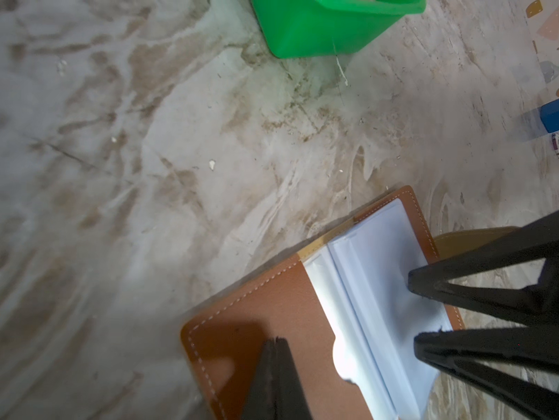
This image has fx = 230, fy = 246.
> Estimate depth: point (313, 283). Measure in millimeters.
Depth: 115 millimetres.
> Estimate depth: point (232, 263). Measure in millimeters.
Depth: 100 millimetres.
> Estimate depth: point (348, 308). Measure in millimeters.
Depth: 122 millimetres.
> Estimate depth: point (375, 352). Measure in millimeters.
Depth: 123 millimetres.
> Estimate depth: point (113, 156). Measure in millimeters.
Depth: 86 millimetres.
> Estimate depth: point (23, 184). Measure in millimeters.
Depth: 73 millimetres.
> Checking: how far is point (87, 178) from my camera right now in millimeters?
It's 81 millimetres away.
> need distance point (313, 283) to point (375, 352)
Measure in millimeters.
About 51 millimetres.
